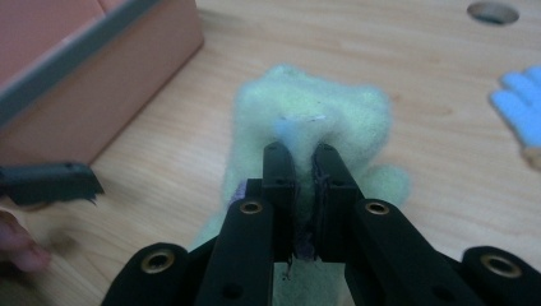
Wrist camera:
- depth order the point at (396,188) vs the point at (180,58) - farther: the point at (180,58)
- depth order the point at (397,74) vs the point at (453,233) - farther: the point at (397,74)
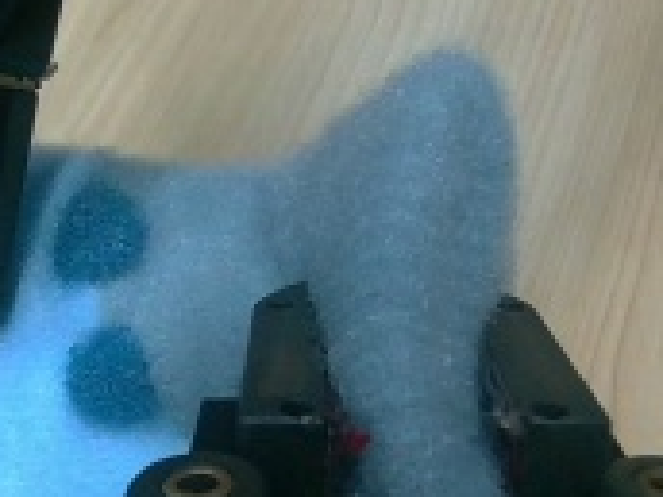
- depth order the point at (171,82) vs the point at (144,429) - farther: the point at (171,82)
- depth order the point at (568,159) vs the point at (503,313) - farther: the point at (568,159)
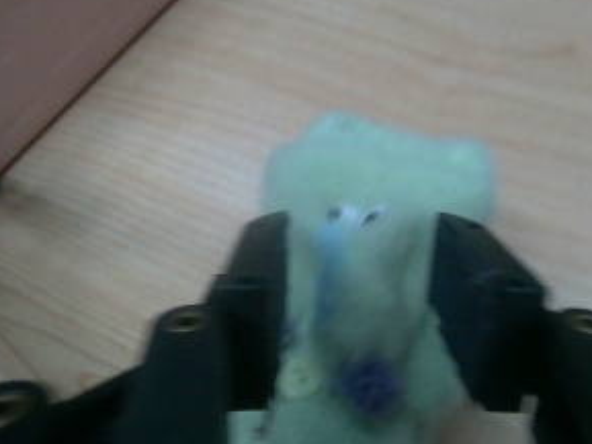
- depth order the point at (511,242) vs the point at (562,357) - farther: the point at (511,242)
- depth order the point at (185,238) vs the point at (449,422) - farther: the point at (185,238)
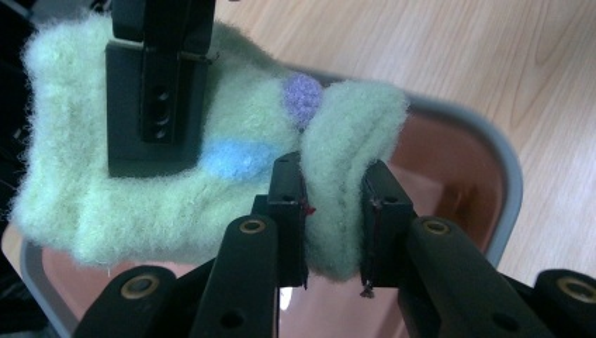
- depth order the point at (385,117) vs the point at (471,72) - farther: the point at (471,72)
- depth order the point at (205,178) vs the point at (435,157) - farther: the point at (435,157)
